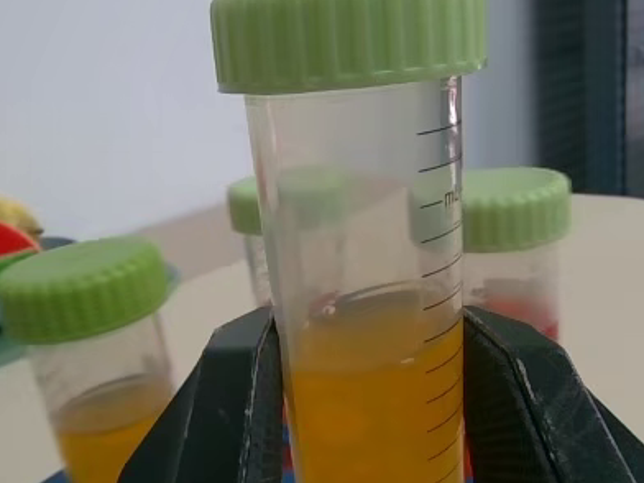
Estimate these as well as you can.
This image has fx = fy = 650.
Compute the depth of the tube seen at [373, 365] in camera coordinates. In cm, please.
Roughly 8.3 cm from the viewpoint.
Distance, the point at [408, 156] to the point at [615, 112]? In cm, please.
roughly 110.1 cm
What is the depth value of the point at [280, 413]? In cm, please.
Roughly 9.0 cm.
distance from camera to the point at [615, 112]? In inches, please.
I'd estimate 41.7 in.
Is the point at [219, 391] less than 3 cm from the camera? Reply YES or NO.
NO
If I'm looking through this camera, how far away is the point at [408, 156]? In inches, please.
Somewhere near 3.0 in.
